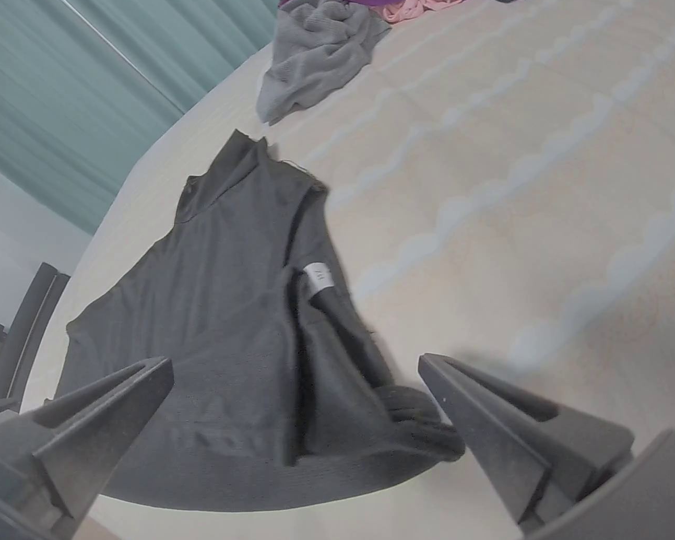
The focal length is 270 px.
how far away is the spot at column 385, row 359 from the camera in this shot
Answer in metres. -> 0.138 metres
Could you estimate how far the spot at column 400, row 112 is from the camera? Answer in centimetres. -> 21.2 centimetres
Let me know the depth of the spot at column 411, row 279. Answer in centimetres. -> 15.0 centimetres
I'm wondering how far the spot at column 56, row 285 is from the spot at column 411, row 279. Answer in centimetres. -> 265.5 centimetres
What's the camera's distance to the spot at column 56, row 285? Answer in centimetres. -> 148.0 centimetres
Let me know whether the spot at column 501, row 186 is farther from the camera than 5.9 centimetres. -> yes
